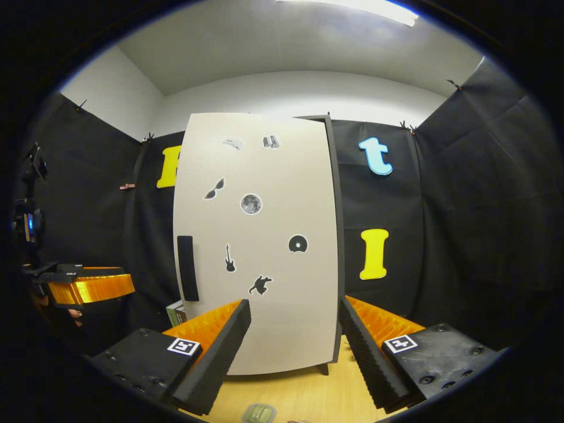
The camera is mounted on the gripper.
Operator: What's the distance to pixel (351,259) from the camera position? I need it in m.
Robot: approx. 0.872 m
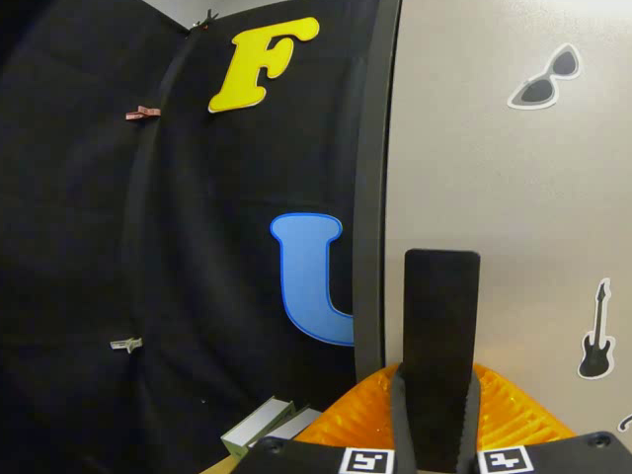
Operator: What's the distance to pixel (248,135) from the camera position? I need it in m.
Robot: approx. 0.733 m
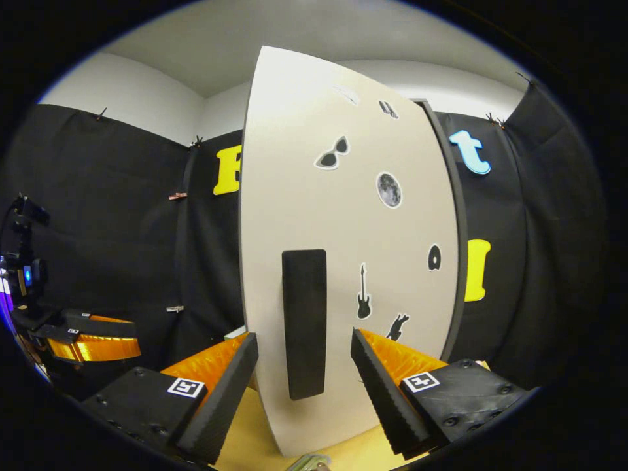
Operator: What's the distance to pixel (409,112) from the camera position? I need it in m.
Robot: approx. 0.285 m
